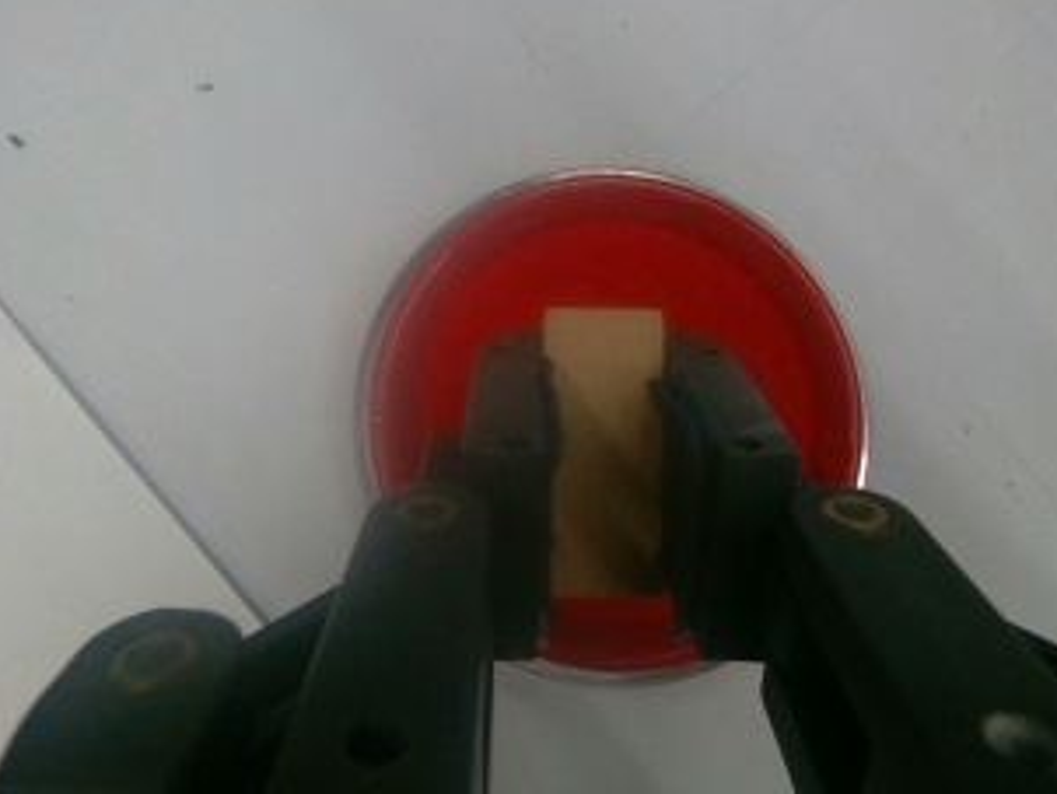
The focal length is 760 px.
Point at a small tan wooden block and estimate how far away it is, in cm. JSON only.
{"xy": [603, 344], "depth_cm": 9.3}
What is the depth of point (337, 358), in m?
0.128
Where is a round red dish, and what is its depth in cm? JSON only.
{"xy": [593, 239], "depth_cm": 12.1}
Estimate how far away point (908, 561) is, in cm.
6.5
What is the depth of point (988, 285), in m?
0.139
